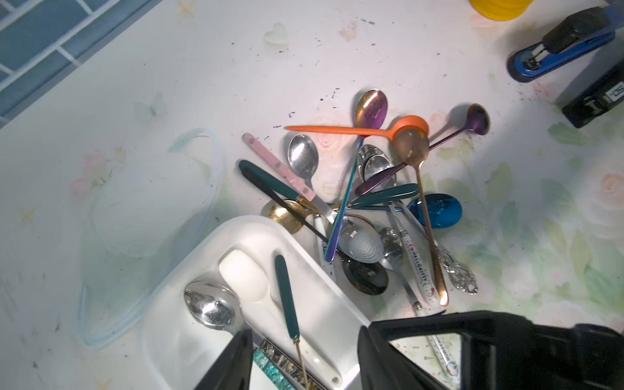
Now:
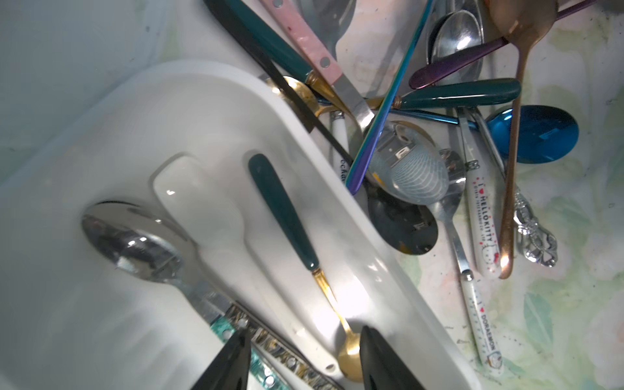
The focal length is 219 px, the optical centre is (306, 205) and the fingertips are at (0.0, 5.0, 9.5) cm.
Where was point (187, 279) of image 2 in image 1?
[235, 325]
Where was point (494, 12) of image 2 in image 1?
[397, 149]
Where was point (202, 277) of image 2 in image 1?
[244, 322]
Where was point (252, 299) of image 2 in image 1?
[276, 335]
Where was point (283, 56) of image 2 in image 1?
[283, 190]
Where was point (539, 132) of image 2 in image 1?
[435, 210]
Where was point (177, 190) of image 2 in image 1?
[230, 269]
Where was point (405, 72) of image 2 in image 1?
[353, 186]
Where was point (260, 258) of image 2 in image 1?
[279, 306]
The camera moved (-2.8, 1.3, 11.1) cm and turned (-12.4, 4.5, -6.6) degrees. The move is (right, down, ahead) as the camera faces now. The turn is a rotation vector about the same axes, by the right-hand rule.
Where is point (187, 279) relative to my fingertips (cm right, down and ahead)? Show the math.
In image 1: (235, 325)
Lens distortion: small, but non-square pixels can throw off triangulation
Depth by eye ≈ 14.6 cm
Right of the camera ≈ -7.9 cm
Down from the camera ≈ 4.6 cm
Offset = (right, down, depth) - fingertips = (-7.9, 4.6, 14.6) - (0.0, 5.0, 9.5) = (-7.9, -0.4, 5.1) cm
Would the fingertips close on that exact spot? no
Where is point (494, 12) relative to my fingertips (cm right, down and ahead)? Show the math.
In image 1: (397, 149)
Lens distortion: small
With the camera's turn undone = (397, 149) rotated by (12.4, -4.5, 6.6) degrees = (392, 108)
Disparity in x = 392 - 494 = -102 px
Pixels from centre = 392 - 306 = 86 px
Depth = (focal length · move right - pixels from centre · move ahead) / disparity = (219 · (-2.8) - 86 · 11.1) / (-102) = (-613.2 - 954.6) / (-102) = -1567.8 / (-102) = 15.4 cm
Right of the camera ≈ 13.2 cm
Down from the camera ≈ -12.8 cm
Offset = (right, down, depth) - fingertips = (13.2, -12.8, 15.4) - (0.0, 5.0, 9.5) = (13.2, -17.8, 5.9) cm
Would the fingertips close on that exact spot? no
